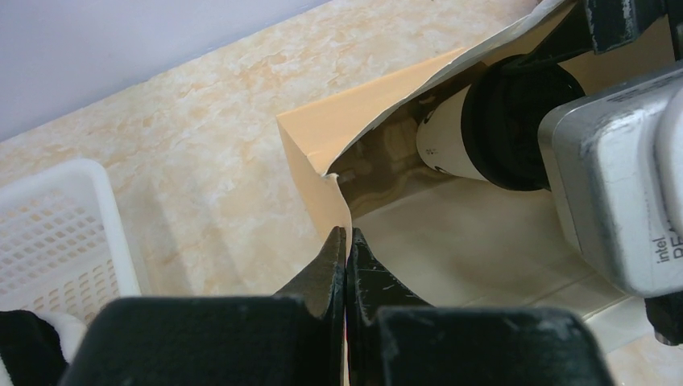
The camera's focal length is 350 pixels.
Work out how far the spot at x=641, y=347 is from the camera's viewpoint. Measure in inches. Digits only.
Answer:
11.1
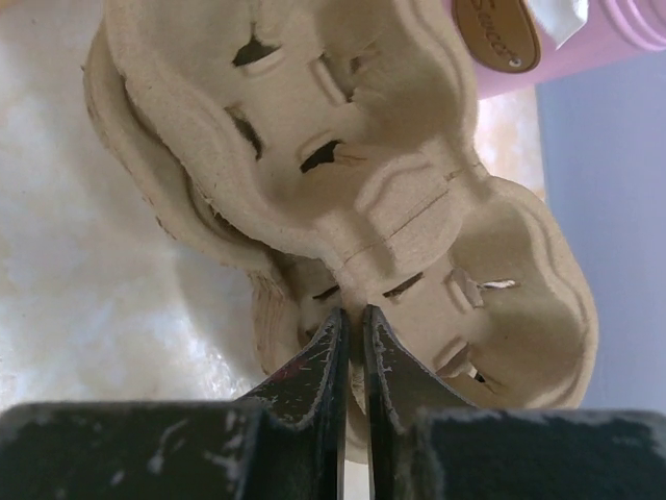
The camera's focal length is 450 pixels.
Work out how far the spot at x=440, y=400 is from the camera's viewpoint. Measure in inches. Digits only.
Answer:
3.0
